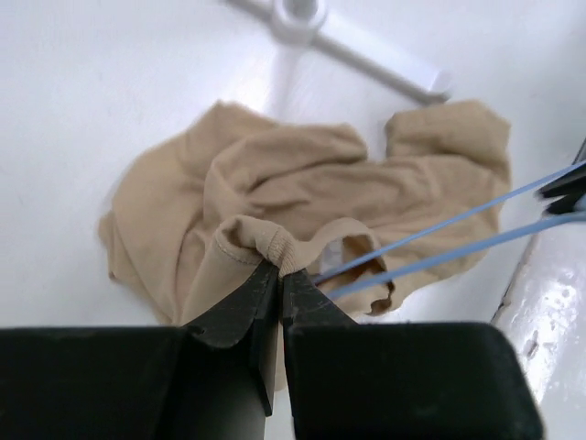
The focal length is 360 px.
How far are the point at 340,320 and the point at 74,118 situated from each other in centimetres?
37.0

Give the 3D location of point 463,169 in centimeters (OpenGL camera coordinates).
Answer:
(18.2, 6.0, -38.5)

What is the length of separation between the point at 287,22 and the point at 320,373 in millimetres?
397

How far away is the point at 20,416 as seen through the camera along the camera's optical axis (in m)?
0.03

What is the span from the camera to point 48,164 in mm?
338

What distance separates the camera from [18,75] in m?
0.34

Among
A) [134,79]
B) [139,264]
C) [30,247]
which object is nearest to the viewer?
[139,264]

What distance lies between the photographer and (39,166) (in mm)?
337

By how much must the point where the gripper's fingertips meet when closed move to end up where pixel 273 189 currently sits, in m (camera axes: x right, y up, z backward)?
(-0.014, 0.049, -0.176)

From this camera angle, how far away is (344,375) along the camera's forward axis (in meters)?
0.03

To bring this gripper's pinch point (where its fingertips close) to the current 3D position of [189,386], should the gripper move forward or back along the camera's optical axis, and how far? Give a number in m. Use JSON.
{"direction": "back", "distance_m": 0.109}

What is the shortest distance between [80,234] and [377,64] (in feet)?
1.14

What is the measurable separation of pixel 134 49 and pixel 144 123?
0.259 ft

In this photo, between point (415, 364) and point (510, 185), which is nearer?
point (415, 364)

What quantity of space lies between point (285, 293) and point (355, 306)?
0.23 metres

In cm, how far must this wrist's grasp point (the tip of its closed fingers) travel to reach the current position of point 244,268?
2.3

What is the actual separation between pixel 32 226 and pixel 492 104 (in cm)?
50.8

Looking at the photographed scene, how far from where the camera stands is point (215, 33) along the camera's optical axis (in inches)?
14.83

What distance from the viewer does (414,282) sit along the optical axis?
0.36 meters

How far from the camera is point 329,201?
0.35 metres

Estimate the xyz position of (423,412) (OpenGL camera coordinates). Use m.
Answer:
(0.010, -0.015, -0.029)

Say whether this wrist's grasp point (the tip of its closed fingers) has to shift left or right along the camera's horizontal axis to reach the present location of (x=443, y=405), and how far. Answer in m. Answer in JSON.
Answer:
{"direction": "right", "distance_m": 0.018}

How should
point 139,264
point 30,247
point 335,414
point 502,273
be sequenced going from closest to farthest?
point 335,414 < point 139,264 < point 30,247 < point 502,273

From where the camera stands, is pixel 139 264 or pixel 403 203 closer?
pixel 139 264

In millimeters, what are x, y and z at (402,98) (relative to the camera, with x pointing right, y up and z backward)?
(121, 143, -403)

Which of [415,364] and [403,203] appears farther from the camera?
[403,203]

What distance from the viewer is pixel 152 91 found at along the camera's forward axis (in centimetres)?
36.0
